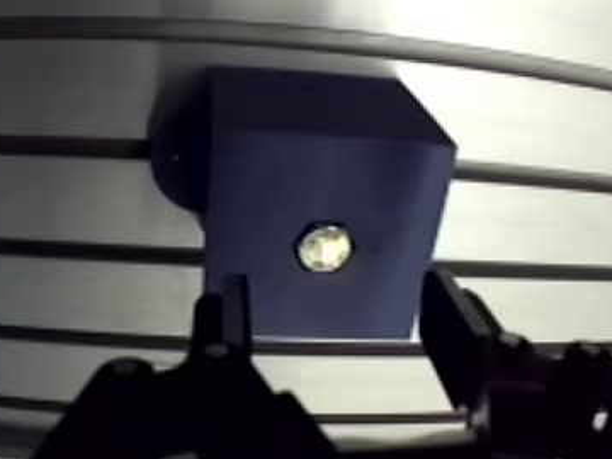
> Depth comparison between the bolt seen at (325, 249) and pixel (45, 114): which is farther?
pixel (45, 114)
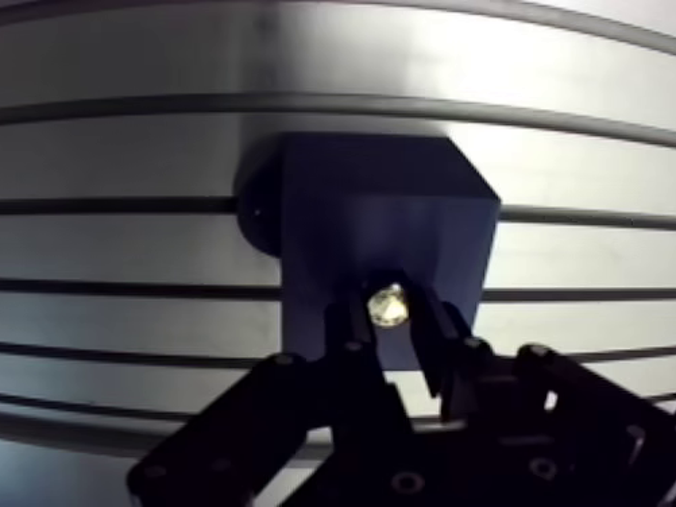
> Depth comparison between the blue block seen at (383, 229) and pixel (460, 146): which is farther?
pixel (460, 146)
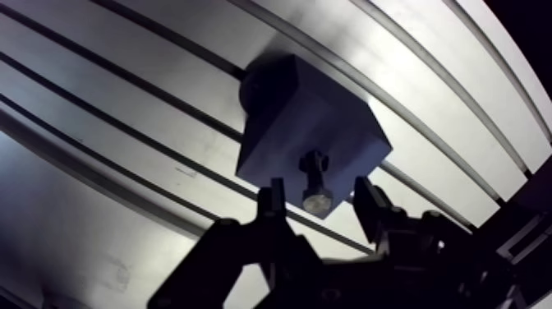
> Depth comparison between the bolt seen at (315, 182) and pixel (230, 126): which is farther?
pixel (230, 126)
